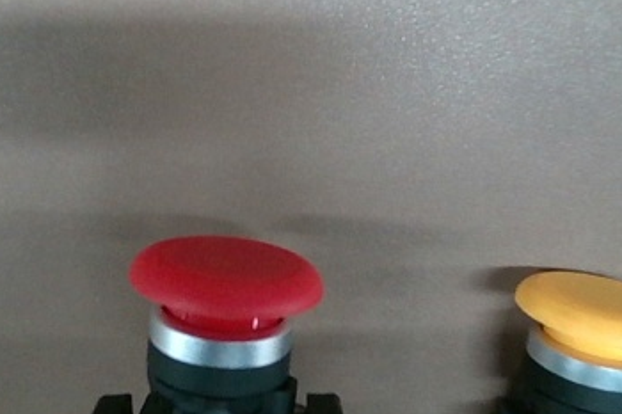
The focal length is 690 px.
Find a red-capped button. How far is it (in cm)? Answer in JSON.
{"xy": [226, 288], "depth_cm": 13.4}
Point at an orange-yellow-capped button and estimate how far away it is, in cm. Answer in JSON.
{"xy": [605, 318], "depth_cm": 15.3}
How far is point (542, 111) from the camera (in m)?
0.170
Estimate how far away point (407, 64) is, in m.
0.168
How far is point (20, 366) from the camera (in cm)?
18.6
